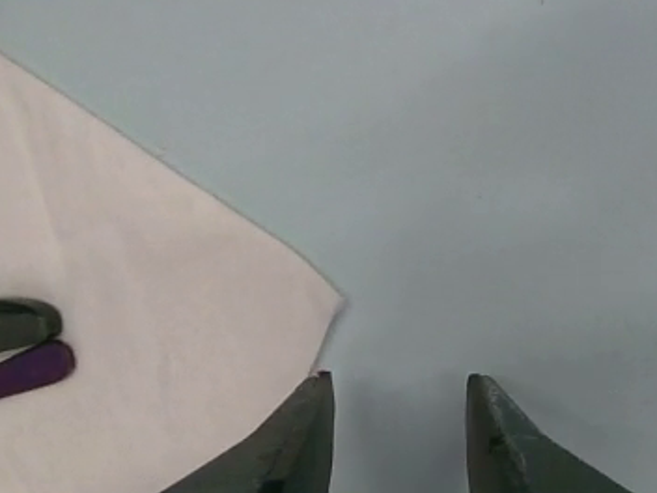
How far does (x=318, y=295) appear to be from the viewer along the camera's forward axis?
0.164 meters

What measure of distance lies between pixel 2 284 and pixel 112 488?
0.064 m

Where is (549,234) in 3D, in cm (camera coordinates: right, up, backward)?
(4.3, 0.2, -13.8)

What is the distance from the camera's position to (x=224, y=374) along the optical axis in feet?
0.589

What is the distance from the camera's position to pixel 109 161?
0.613 ft

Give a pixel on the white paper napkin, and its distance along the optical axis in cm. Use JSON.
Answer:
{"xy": [28, 230], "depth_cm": 20.4}

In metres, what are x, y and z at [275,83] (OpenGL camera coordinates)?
(-0.011, 0.035, -0.163)

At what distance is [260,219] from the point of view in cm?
16.9

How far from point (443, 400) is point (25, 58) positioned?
135 mm

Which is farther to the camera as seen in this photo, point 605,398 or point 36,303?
point 36,303

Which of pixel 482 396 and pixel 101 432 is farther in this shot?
pixel 101 432

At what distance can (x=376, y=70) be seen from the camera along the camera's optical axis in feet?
0.496

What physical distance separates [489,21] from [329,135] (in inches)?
1.59

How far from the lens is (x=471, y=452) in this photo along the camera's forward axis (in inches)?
5.44

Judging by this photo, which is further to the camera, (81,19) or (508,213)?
(81,19)

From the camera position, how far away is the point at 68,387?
206 mm

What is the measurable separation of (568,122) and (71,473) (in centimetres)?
16.6

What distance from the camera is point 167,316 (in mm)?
185
